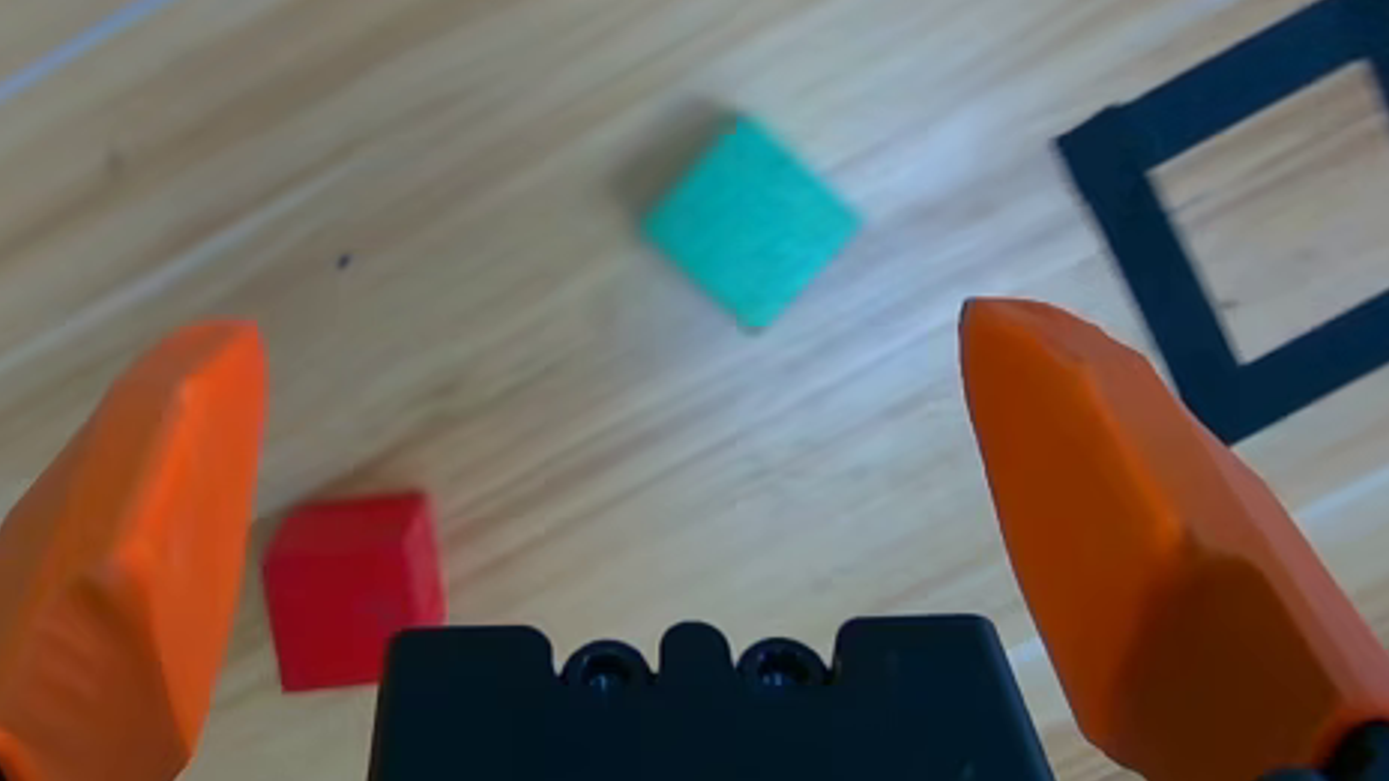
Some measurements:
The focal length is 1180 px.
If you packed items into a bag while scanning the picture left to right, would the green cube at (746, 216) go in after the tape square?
no
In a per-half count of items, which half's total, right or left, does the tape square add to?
right
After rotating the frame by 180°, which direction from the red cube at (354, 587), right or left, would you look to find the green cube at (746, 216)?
left
